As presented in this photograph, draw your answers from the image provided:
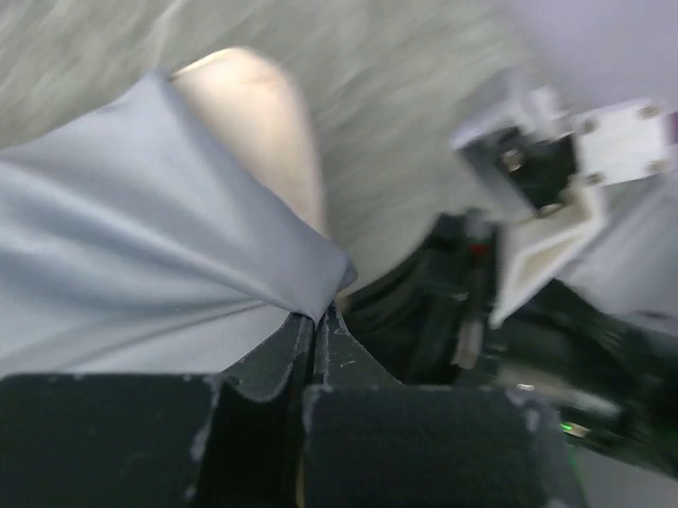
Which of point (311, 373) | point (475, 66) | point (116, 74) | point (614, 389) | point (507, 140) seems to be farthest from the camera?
point (475, 66)

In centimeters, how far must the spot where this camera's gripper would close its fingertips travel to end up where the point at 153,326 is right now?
8.6

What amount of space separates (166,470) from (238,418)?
0.046ft

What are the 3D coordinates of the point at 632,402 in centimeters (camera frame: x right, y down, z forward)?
(10.6, 5.2, 14.7)

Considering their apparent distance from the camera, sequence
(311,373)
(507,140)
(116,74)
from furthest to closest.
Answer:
(116,74), (507,140), (311,373)

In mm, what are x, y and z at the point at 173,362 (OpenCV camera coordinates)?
(-73, 47, 184)

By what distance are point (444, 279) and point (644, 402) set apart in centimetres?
8.3

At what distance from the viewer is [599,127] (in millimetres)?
120

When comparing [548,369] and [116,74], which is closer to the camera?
[548,369]

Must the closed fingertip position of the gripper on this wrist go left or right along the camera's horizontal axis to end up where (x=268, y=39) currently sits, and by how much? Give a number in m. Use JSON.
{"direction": "left", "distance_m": 0.062}

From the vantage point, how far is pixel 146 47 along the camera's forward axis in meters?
0.390

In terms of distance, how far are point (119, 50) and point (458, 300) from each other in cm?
40.3

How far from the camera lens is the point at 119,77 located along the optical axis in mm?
386

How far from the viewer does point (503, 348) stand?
149mm

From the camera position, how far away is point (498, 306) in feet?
0.470

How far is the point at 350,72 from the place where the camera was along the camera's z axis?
16.63 inches

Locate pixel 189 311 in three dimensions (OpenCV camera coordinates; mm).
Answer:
(-65, 24, 182)

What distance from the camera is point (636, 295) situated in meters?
0.470

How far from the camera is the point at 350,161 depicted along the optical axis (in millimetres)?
424

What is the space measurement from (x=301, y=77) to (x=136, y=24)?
0.530ft

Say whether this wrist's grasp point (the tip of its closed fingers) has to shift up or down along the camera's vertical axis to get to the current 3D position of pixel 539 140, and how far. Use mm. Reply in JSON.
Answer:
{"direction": "up", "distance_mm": 51}

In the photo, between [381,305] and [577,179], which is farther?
[381,305]

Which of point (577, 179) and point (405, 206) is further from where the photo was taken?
point (405, 206)

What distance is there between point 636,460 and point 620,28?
17.93 inches

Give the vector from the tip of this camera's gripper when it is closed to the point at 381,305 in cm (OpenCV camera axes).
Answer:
(2.5, 0.3, 2.9)

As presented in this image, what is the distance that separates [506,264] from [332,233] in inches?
11.19

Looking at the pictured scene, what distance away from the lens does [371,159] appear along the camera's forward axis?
1.402 feet
